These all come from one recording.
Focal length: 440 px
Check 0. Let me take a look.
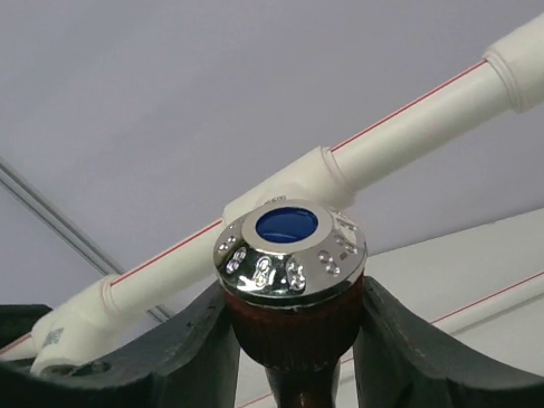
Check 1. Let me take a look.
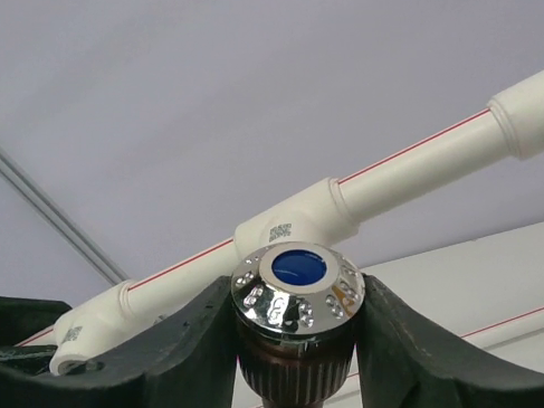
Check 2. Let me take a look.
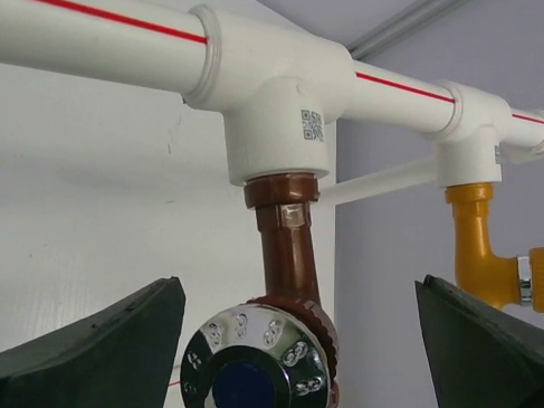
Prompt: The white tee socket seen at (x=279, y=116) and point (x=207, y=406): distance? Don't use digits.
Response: Ninety-seven millimetres

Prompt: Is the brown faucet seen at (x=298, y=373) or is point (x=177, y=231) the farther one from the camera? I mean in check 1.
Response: Point (x=177, y=231)

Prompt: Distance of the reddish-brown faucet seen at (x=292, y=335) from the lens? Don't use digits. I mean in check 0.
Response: Ninety millimetres

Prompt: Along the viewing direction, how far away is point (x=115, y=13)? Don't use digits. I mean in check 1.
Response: Six hundred seventy-two millimetres

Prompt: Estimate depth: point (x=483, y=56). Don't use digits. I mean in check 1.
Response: Five hundred sixty millimetres

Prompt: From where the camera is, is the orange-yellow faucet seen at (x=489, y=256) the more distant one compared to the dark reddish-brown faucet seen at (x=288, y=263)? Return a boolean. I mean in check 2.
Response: True

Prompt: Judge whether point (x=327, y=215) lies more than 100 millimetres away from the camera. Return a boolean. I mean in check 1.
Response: True

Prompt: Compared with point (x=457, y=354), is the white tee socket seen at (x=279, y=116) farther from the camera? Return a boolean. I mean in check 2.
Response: True

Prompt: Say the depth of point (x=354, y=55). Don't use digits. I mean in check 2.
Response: Eight hundred nine millimetres

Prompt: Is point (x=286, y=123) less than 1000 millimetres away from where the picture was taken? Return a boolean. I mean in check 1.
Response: True

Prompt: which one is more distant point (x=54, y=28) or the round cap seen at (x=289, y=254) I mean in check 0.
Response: Point (x=54, y=28)

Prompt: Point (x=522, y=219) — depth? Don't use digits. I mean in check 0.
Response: Six hundred twenty millimetres

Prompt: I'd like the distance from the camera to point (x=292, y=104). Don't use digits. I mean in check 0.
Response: Six hundred forty-one millimetres

